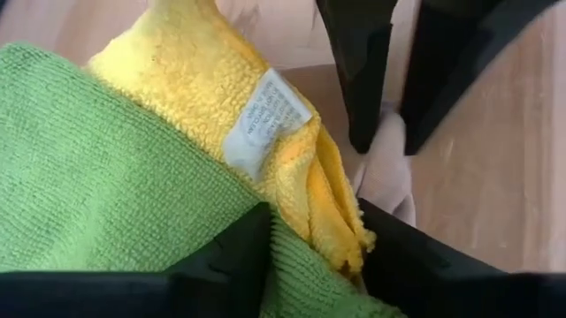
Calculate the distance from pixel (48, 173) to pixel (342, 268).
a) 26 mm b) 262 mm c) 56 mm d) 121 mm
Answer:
d) 121 mm
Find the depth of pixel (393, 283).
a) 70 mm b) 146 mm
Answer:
a) 70 mm
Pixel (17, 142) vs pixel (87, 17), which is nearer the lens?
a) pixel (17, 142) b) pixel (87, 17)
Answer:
a) pixel (17, 142)
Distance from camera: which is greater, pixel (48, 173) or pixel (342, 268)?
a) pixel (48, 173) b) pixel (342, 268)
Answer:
a) pixel (48, 173)
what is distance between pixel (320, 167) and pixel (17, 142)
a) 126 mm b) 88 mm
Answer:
a) 126 mm
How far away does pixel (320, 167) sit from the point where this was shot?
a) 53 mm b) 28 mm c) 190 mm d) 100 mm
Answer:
d) 100 mm
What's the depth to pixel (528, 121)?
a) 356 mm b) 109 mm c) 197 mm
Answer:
b) 109 mm
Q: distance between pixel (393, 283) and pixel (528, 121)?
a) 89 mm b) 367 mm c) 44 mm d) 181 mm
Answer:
a) 89 mm
